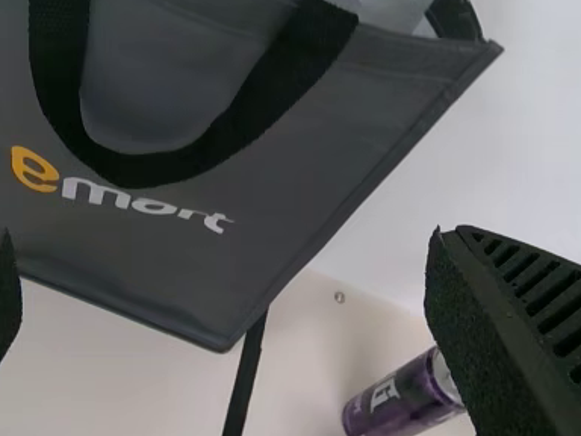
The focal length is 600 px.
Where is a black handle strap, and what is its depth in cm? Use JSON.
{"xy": [310, 41], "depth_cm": 24.7}
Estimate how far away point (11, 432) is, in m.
0.471
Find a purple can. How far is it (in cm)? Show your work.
Position in the image: (418, 397)
Edge pixels: (385, 377), (414, 434)
Apparent span = sqrt((414 - 385)**2 + (434 - 377)**2) = 64 px
Physical span ~ 5.4 cm
Distance = focal length * physical span / apparent span = 600 * 5.4 / 64 = 50.6 cm
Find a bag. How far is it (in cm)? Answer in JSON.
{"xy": [168, 123], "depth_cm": 31.3}
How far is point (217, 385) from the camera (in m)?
0.561
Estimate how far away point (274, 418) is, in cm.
56.4
